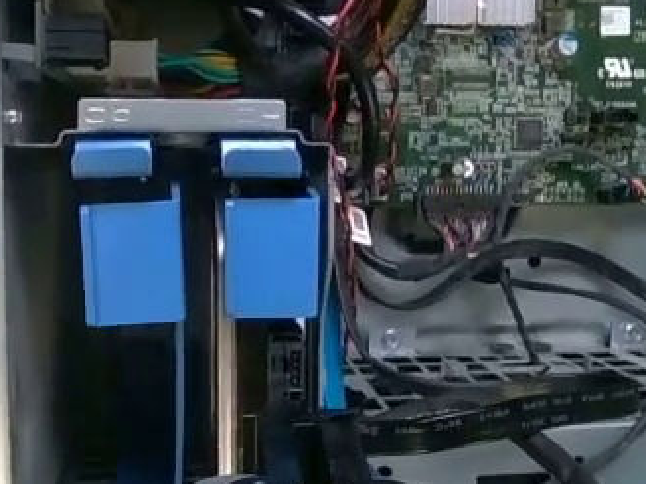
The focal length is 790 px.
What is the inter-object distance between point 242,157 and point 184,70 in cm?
7.5

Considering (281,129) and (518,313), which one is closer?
(281,129)

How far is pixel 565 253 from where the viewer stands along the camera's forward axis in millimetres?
336

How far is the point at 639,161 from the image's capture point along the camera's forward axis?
33.2 cm

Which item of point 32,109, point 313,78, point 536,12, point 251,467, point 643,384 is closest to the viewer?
point 32,109

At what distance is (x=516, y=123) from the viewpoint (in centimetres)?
31.8

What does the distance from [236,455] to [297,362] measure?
25mm

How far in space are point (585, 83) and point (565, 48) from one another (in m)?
0.018

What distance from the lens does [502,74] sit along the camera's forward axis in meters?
0.315

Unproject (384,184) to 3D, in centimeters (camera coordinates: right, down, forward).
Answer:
(2.3, -2.2, 30.8)

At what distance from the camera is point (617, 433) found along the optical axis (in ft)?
0.831

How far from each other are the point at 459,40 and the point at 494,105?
29 mm

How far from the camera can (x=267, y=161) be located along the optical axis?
0.163 metres

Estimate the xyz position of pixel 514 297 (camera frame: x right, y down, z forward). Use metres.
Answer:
(0.080, 0.023, 0.339)

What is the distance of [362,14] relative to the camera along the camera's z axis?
0.242 m

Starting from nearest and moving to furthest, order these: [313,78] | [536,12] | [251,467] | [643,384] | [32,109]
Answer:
[32,109]
[251,467]
[313,78]
[643,384]
[536,12]

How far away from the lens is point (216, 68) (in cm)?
23.5

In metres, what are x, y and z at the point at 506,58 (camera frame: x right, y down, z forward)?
(0.072, -0.073, 0.314)

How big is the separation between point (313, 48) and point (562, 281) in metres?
0.161

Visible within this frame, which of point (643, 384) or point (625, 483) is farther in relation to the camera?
point (643, 384)

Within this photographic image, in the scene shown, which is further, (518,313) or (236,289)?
(518,313)

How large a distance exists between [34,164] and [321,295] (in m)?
0.067

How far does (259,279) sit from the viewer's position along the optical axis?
0.552ft
